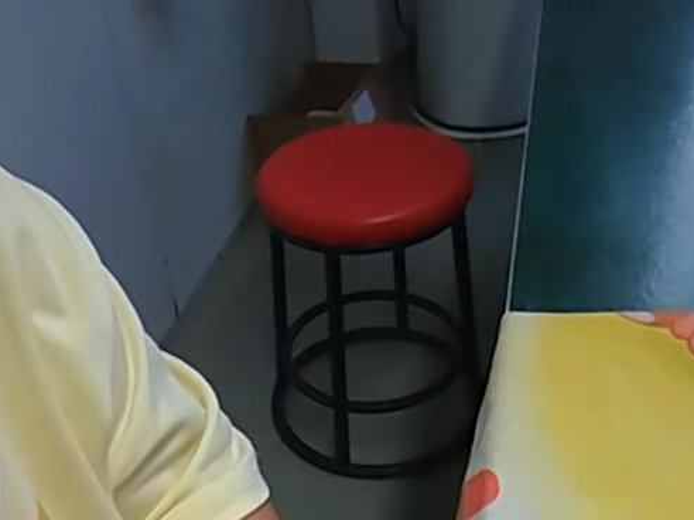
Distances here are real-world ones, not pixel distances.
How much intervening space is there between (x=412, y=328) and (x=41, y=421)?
1407mm

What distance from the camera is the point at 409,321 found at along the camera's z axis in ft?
5.29

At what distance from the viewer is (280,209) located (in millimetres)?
1185

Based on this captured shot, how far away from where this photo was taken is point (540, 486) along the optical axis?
321 mm

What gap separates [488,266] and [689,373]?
3.326 feet

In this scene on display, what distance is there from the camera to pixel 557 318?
407 mm

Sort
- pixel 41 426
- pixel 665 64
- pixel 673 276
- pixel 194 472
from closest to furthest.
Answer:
1. pixel 41 426
2. pixel 194 472
3. pixel 673 276
4. pixel 665 64

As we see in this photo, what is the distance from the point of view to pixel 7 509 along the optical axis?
0.22 m

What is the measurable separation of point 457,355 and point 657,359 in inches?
47.49

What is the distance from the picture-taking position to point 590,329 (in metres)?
0.40

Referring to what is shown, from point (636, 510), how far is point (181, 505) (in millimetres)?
175

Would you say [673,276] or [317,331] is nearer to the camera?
[673,276]

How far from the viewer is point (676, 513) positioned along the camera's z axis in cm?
30.5

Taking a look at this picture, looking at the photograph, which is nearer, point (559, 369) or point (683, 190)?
point (559, 369)

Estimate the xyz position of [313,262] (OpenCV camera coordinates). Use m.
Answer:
(-0.059, 0.004, 1.390)

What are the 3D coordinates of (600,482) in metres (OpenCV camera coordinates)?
(0.101, 0.089, 0.320)

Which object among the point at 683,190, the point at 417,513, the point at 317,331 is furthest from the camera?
the point at 317,331

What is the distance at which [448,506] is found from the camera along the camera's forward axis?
1.23m

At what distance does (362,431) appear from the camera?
1316mm

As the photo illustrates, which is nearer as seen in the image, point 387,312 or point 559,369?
point 559,369

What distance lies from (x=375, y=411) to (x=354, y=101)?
4.368 feet

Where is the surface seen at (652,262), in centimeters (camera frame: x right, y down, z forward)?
(17.5, 0.1, 45.8)

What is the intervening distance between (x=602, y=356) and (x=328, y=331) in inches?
39.48
